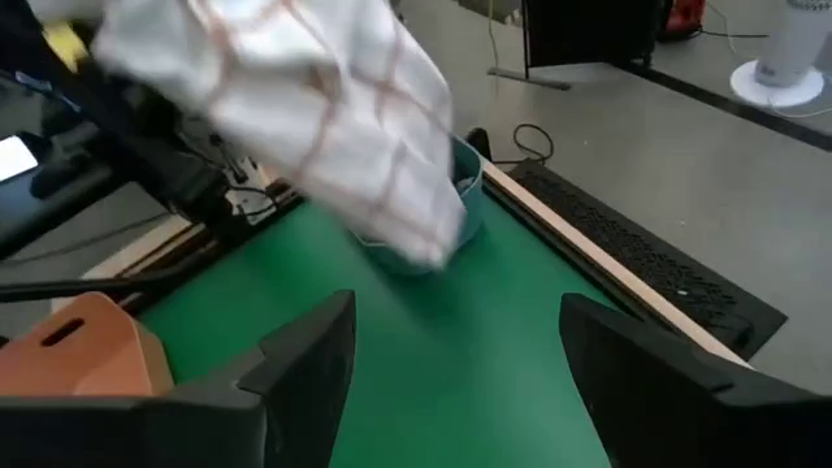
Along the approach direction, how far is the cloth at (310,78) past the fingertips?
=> Approximately 18.7 centimeters.
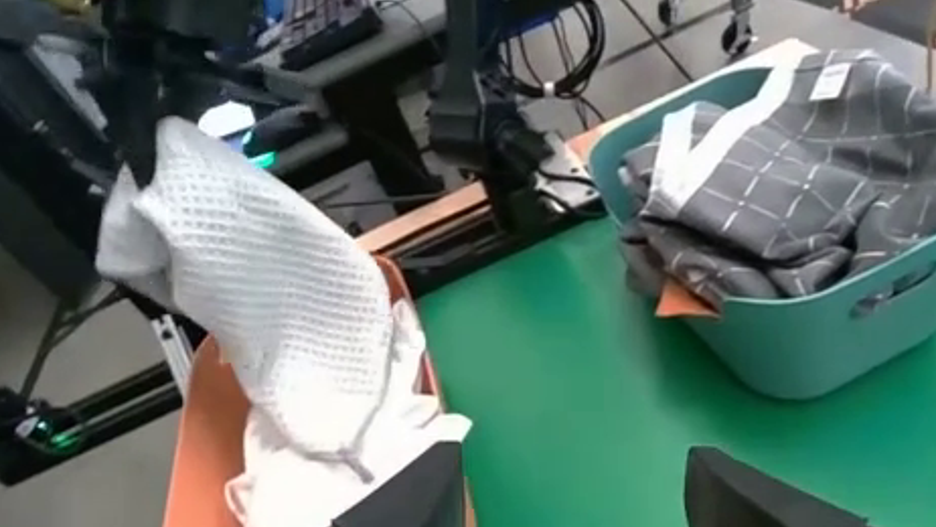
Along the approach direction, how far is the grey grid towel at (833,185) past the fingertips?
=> Approximately 34.9 centimeters.
